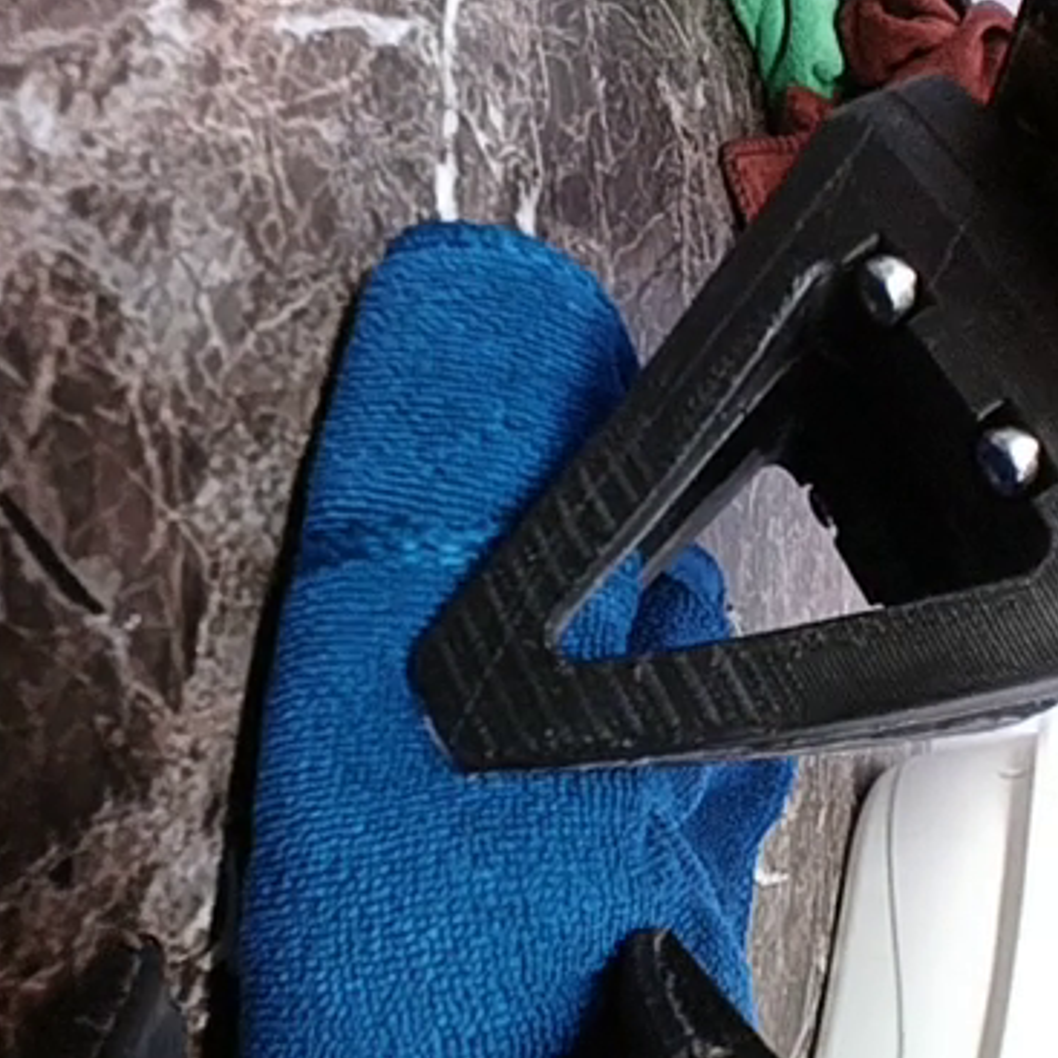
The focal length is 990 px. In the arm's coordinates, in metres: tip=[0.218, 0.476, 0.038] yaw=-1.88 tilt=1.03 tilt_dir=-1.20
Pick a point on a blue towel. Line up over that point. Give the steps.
Blue towel: at (448, 938)
Spot straight below the gripper: (394, 982)
Gap right in the image ≈ -0.001 m
Gap up in the image ≈ 0.007 m
Image right, in the arm's axes = (cos(yaw), sin(yaw)) = (cos(-1.88), sin(-1.88)) = (-0.304, -0.953)
Image up, in the arm's axes = (-sin(yaw), cos(yaw)) = (0.953, -0.304)
Move = gap right · image right + gap up · image up = -0.001 · (-0.304, -0.953) + 0.007 · (0.953, -0.304) = (0.007, -0.001) m
New position = tip + move = (0.218, 0.476) + (0.007, -0.001) = (0.225, 0.475) m
Distance to move = √(0.007² + (-0.001)²) = 0.007 m
Lined up before moving (within 0.02 m)? 0.007 < 0.02, so yes
